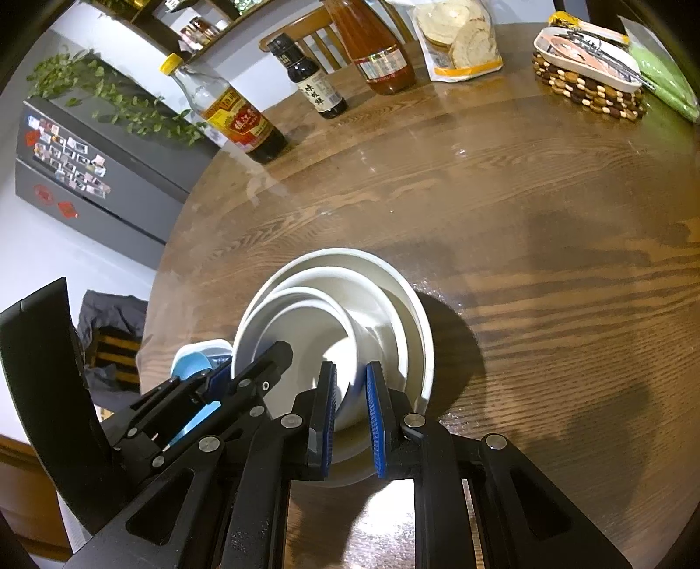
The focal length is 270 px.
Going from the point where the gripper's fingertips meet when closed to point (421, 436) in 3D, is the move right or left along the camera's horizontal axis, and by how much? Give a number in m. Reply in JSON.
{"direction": "right", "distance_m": 0.021}

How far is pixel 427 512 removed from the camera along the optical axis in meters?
0.04

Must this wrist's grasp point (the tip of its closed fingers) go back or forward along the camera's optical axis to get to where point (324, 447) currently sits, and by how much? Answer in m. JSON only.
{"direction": "back", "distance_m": 0.057}

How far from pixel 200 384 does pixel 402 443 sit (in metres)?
0.13

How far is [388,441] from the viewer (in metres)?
0.07

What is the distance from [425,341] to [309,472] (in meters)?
0.08

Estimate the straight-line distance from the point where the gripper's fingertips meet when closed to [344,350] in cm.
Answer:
4.8

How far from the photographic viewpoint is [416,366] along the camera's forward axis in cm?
12.7

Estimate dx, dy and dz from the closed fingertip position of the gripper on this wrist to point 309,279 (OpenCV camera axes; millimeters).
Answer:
(-24, -49, 34)

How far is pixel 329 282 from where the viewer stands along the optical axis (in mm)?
159

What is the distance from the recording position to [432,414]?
0.16m

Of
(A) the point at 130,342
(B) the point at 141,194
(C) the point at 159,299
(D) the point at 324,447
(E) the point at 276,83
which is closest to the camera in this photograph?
(D) the point at 324,447

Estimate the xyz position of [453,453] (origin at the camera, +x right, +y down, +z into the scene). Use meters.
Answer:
(0.030, 0.043, 0.063)

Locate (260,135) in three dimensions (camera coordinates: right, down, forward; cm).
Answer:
(-12.9, -24.4, 33.2)

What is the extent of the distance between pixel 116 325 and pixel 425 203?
111.5cm

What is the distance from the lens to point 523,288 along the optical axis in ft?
0.51

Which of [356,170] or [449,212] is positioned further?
[356,170]

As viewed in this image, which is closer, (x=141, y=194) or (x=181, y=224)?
(x=181, y=224)

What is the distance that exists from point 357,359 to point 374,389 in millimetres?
23

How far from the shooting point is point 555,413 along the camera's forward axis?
0.386ft

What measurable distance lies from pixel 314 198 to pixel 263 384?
21.9 cm

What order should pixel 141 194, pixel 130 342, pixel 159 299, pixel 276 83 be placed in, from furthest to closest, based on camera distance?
pixel 276 83 → pixel 141 194 → pixel 130 342 → pixel 159 299

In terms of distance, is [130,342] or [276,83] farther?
[276,83]

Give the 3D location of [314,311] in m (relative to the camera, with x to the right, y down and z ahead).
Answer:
(-0.020, 0.008, 0.163)

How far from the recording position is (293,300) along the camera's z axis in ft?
0.51

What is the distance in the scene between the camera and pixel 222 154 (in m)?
0.54

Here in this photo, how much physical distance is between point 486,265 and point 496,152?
118 mm
